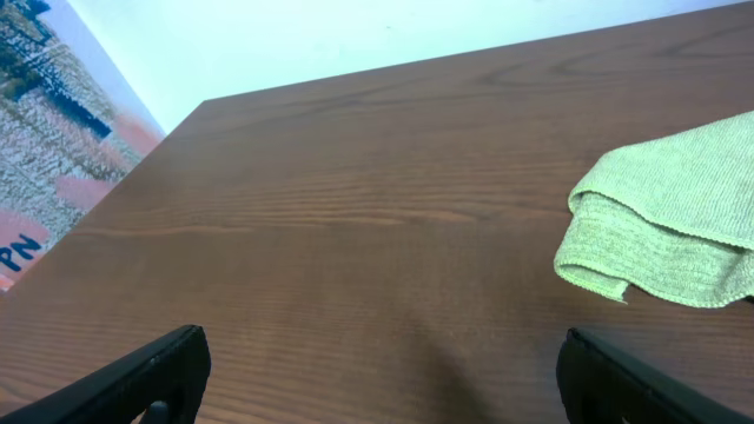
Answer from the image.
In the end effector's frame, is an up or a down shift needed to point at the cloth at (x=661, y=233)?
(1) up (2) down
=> (2) down
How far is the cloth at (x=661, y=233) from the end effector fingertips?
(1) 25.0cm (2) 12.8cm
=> (1) 25.0cm
